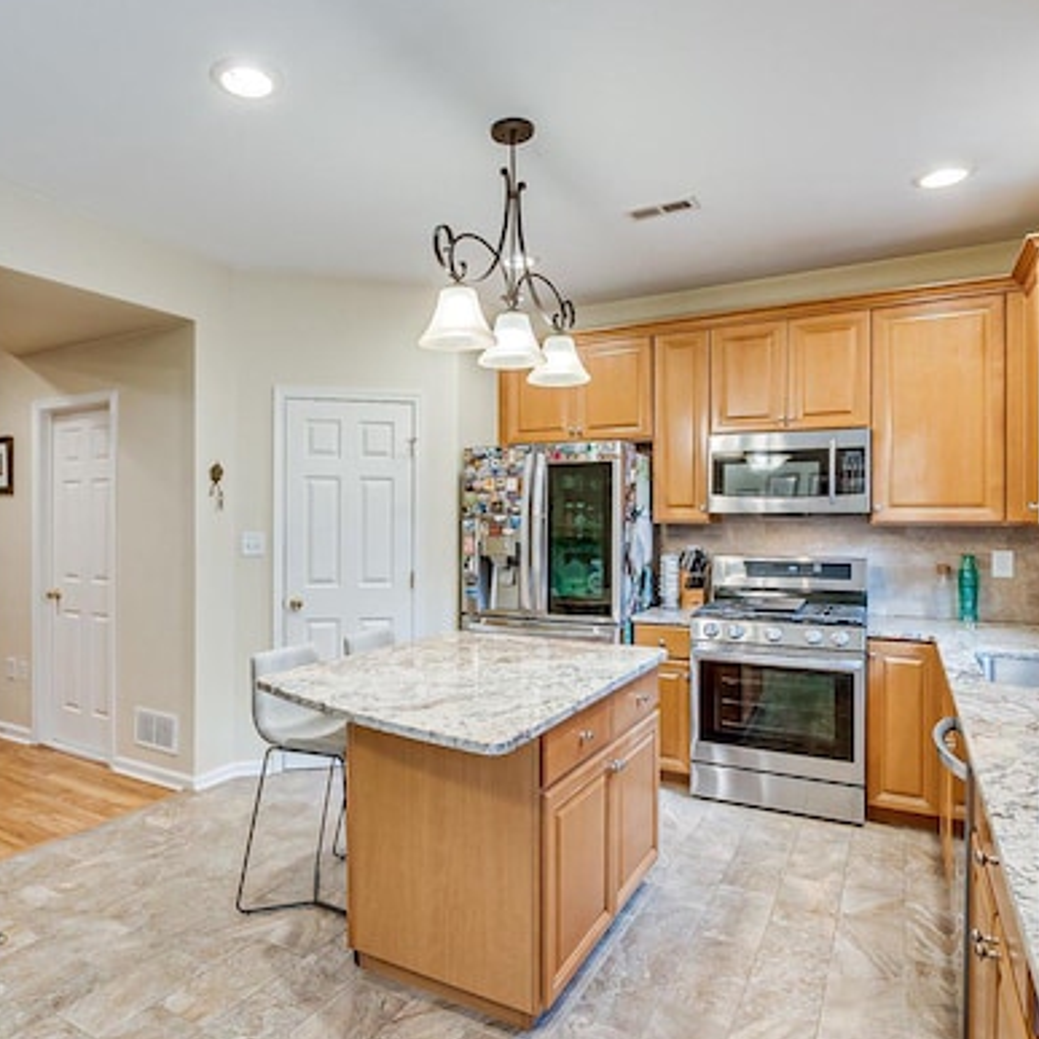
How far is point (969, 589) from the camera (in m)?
3.586
